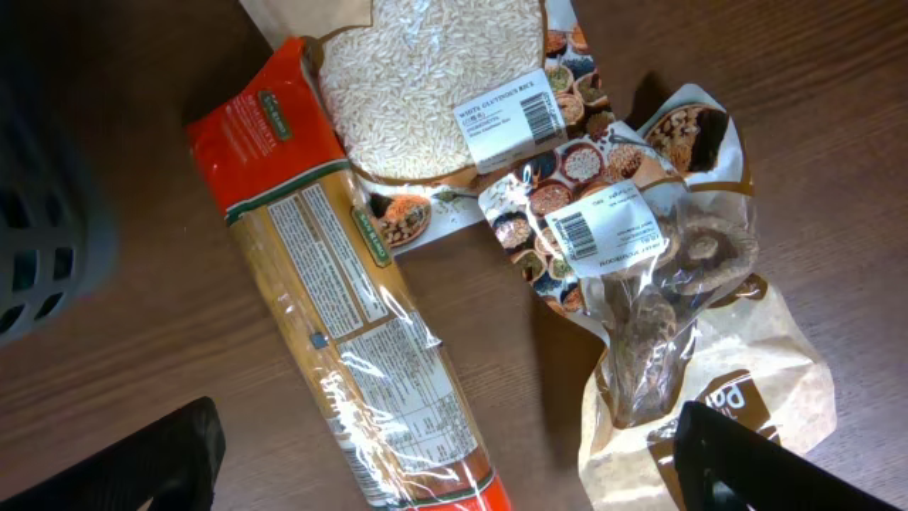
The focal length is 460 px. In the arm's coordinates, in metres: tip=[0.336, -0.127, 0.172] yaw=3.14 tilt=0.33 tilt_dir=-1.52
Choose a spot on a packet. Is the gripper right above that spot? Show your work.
Packet: at (366, 352)
Spot straight below the gripper: (457, 281)
Gap right in the picture ≈ -0.046 m
Gap up in the picture ≈ -0.030 m
Picture right, in the arm's axes = (cos(yaw), sin(yaw)) = (cos(3.14), sin(3.14)) = (-1.000, 0.002)
Picture up, in the arm's axes = (-sin(yaw), cos(yaw)) = (-0.002, -1.000)
Move = gap right * picture right + gap up * picture up = -0.046 * (-1.000, 0.002) + (-0.030) * (-0.002, -1.000) = (0.046, 0.030) m
Goal = tip + move = (0.336, -0.127) + (0.046, 0.030) = (0.382, -0.097) m
Length of the move = sqrt(0.046^2 + 0.030^2) = 0.055 m
Lined up (within 0.02 m)? 0.055 >= 0.02, so no
